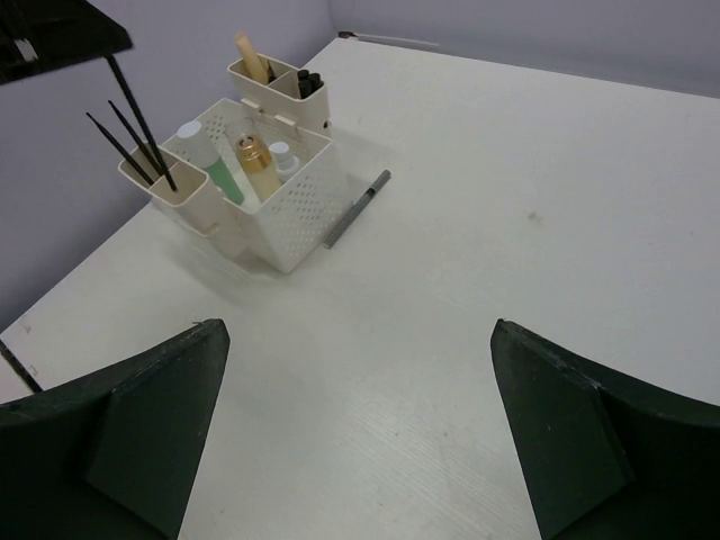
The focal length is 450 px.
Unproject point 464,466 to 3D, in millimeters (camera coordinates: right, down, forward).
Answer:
(83, 153, 339)

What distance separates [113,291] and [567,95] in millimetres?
625

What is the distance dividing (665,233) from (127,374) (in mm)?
476

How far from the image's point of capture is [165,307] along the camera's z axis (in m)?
0.503

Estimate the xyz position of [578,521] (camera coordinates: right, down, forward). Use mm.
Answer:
(45, 51, 89)

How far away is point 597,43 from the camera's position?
57.4cm

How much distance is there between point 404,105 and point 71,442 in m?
0.629

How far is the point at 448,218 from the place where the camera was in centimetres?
48.9

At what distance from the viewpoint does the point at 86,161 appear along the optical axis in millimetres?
572

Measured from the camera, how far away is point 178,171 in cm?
43.6

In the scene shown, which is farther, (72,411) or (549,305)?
(549,305)

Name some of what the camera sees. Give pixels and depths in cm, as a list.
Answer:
- tan stick (250, 53): 49.3 cm
- small white bottle (282, 156): 45.0 cm
- white-green bottle (214, 159): 51.6 cm
- amber bottle (254, 159): 48.4 cm
- grey pencil (358, 208): 52.3 cm

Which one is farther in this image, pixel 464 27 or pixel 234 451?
pixel 464 27

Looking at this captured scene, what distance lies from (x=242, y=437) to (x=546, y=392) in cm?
34.6

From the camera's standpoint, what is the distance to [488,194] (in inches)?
19.58

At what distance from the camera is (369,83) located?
68.4 cm

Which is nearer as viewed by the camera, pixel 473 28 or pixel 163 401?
pixel 163 401

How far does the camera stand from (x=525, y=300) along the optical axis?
410 mm
